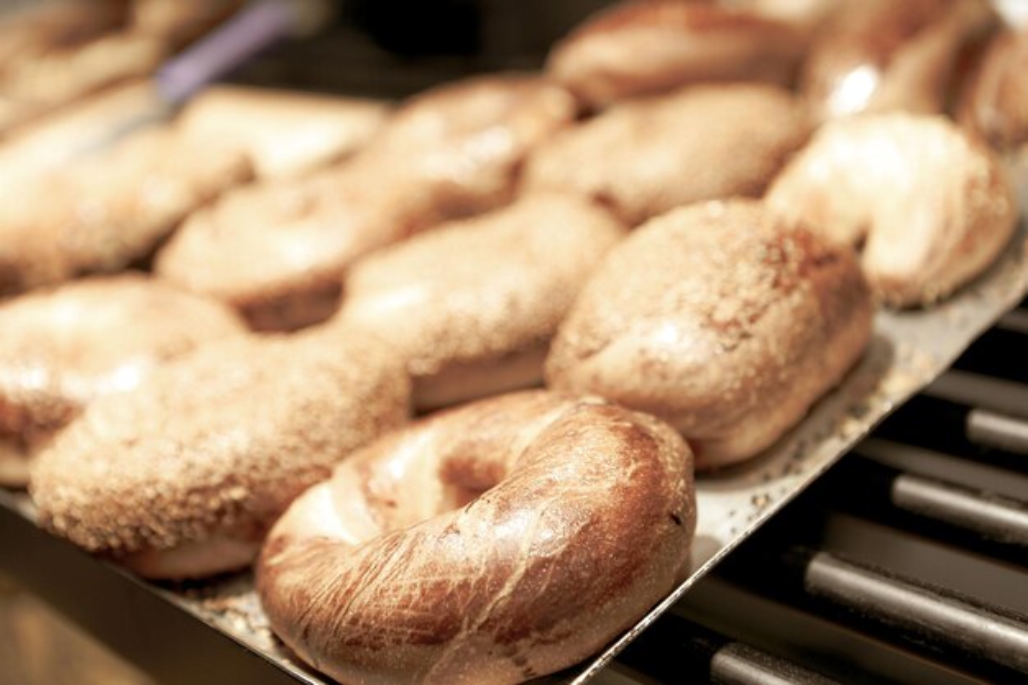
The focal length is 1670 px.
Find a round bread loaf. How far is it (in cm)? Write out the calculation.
Location: (214, 447)
Edges: (46, 526), (401, 365)
Apparent size = √((401 − 46)² + (526 − 365)²) = 390 px
True size ≈ 10.5 cm
Distance = focal length × true size / apparent size = 1670 × 10.5 / 390 = 45.0 cm
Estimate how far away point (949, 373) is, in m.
0.479
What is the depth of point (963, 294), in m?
0.497
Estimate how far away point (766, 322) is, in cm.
44.3
